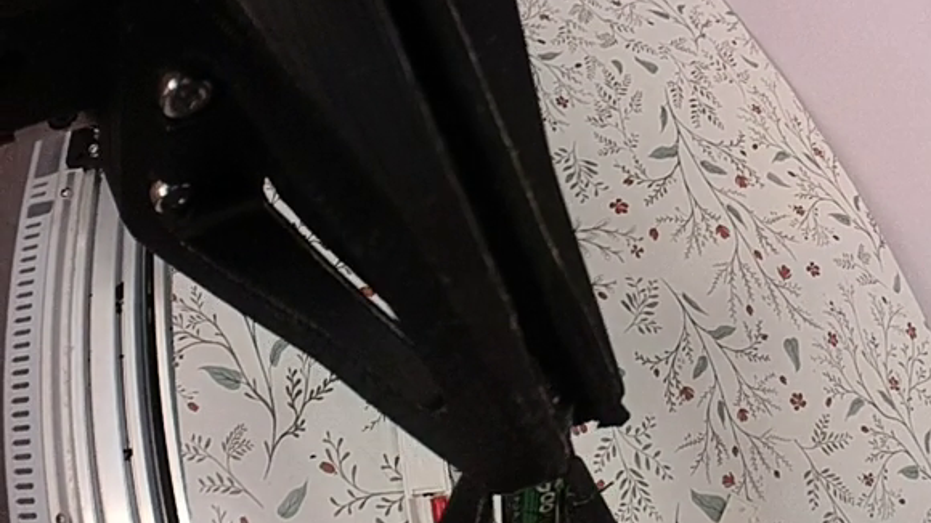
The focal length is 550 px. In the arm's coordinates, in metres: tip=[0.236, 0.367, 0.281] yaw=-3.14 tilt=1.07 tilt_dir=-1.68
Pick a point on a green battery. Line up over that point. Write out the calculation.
Green battery: pixel (530, 509)
Going straight down, the gripper lands at: (523, 476)
Gap right in the image ≈ -0.001 m
Gap up in the image ≈ -0.008 m
Image right, in the arm's axes = (cos(yaw), sin(yaw)) = (cos(-3.14), sin(-3.14)) = (-1.000, -0.002)
Image up, in the arm's axes = (-sin(yaw), cos(yaw)) = (0.002, -1.000)
Move = gap right × image right + gap up × image up = -0.001 × (-1.000, -0.002) + (-0.008) × (0.002, -1.000) = (0.001, 0.008) m
New position = tip + move = (0.236, 0.367) + (0.001, 0.008) = (0.237, 0.375) m
Distance to move = √(0.001² + 0.008²) = 0.008 m
Lined up already (within 0.02 m)? 0.008 < 0.02, so yes
